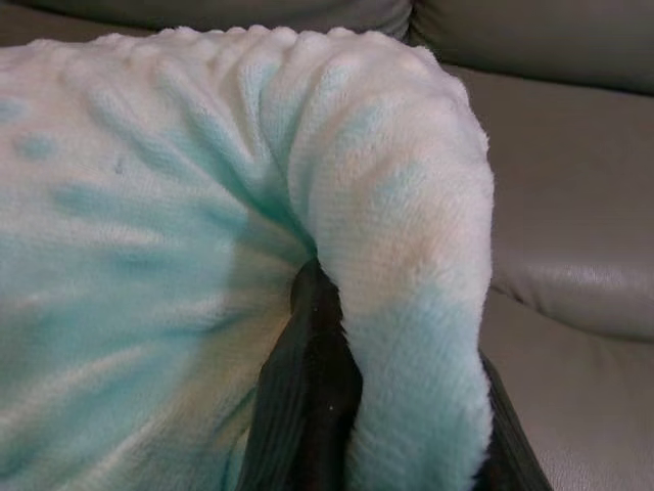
Does the spot at pixel (576, 218) or the spot at pixel (470, 178) sit farther from the camera? Answer: The spot at pixel (576, 218).
What's the range from the camera to the spot at pixel (24, 101)? Answer in centimeters. Answer: 9.5 centimeters.
Work out how far the spot at pixel (89, 349) is from the camera's viewpoint. Answer in centimeters. Answer: 8.1 centimeters.
Give me the depth of the spot at pixel (229, 176). Answer in centimeters. Answer: 10.1 centimeters.
What's the depth to the spot at pixel (331, 124)? Answer in centimeters. Answer: 8.5 centimeters.
Say the depth of the spot at pixel (361, 68). Answer in centimeters. Answer: 9.6 centimeters.
